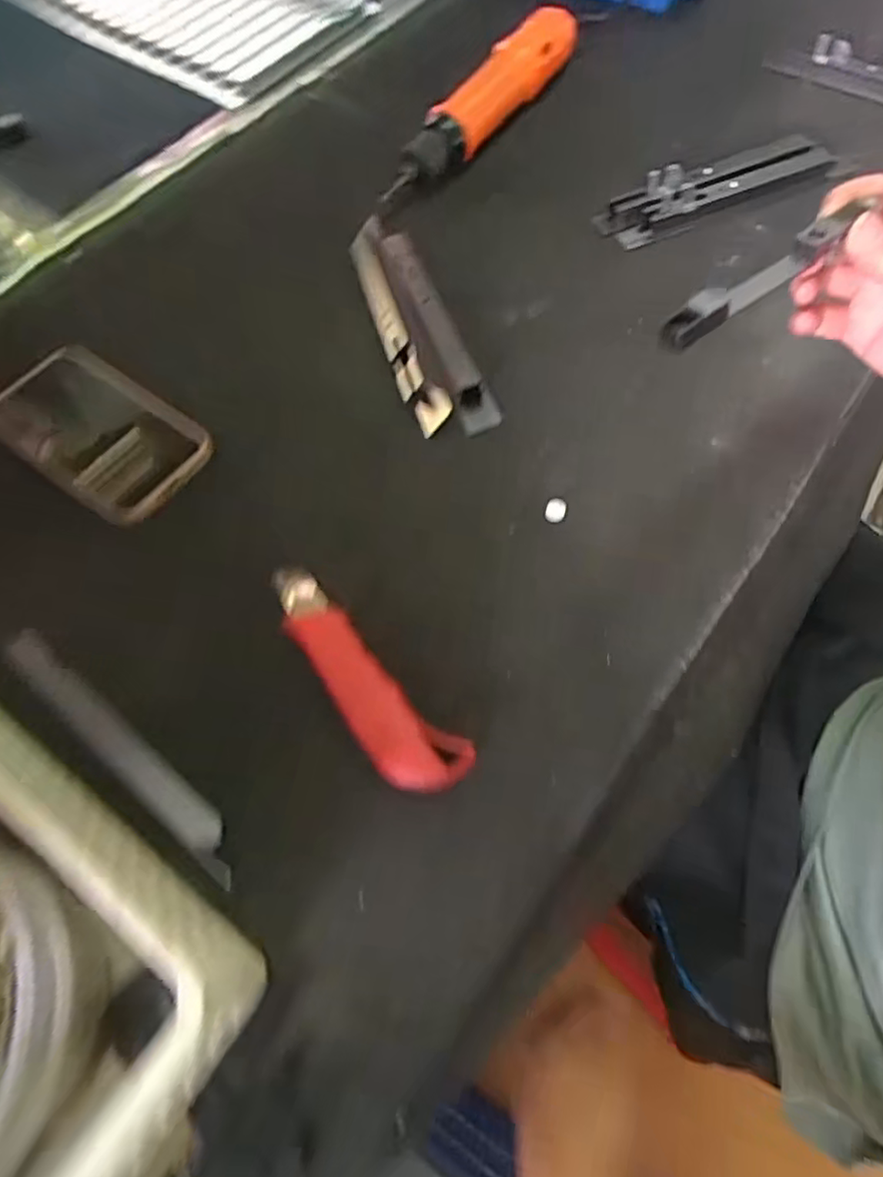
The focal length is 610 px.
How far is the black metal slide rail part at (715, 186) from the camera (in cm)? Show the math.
Edges: (598, 229), (821, 144)
True size across the line of sight ≈ 19.7 cm
Size in the image = √((821 − 598)² + (229 − 144)²) = 239 px
Distance from the camera = focal length × true size ÷ size in the image = 610 × 19.7 ÷ 239 = 50.3 cm
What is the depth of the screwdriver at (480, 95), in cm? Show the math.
Edges: (573, 13), (380, 206)
True size across the line of sight ≈ 24.1 cm
Size in the image = √((573 − 380)² + (206 − 13)²) = 273 px
Distance from the camera = focal length × true size ÷ size in the image = 610 × 24.1 ÷ 273 = 53.8 cm
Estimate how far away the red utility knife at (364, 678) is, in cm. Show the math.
Edges: (273, 579), (463, 778)
True size across the line of sight ≈ 15.4 cm
Size in the image = √((463 − 273)² + (778 − 579)²) = 275 px
Distance from the camera = focal length × true size ÷ size in the image = 610 × 15.4 ÷ 275 = 34.2 cm
